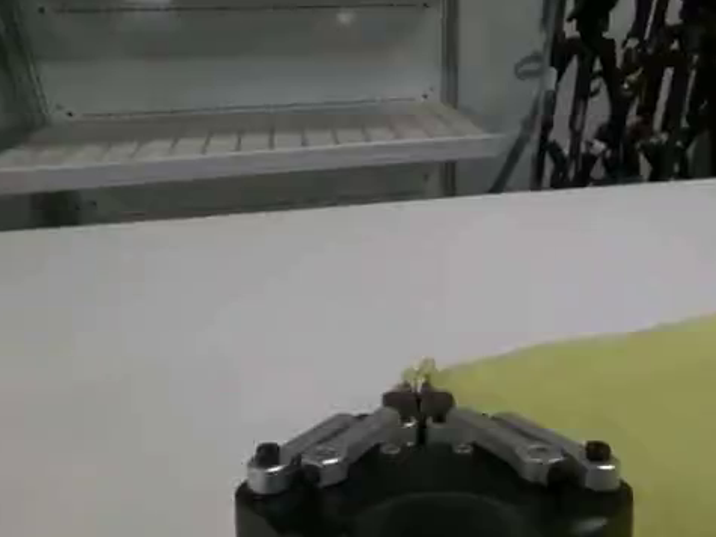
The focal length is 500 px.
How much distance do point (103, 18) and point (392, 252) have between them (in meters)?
1.004

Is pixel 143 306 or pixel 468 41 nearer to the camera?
pixel 143 306

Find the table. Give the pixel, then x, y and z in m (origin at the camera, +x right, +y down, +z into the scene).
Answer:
(131, 328), at (-0.125, 0.033, 0.283)

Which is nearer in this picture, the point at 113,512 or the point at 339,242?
the point at 113,512

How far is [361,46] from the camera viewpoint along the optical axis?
1.138 metres

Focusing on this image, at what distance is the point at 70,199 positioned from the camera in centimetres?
114.6

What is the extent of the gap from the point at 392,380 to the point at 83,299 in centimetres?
20.5

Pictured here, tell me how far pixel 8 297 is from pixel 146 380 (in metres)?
0.145

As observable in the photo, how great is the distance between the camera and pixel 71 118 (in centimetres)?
111.0

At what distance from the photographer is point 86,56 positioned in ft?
3.504

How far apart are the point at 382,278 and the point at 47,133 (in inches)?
38.57

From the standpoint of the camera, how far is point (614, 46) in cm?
94.1

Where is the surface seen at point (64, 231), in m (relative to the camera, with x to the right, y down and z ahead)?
(-0.236, -0.030, 0.413)

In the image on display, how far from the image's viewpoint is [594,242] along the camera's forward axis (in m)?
0.358

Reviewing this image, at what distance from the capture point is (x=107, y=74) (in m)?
1.087

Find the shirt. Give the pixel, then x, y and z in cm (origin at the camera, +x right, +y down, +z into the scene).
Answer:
[657,433], at (12.3, 6.7, 19.4)

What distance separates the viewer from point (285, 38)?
1110 millimetres

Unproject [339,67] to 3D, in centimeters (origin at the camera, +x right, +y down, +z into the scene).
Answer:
(-3.9, -46.2, 115.4)

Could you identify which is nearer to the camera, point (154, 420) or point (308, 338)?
point (154, 420)
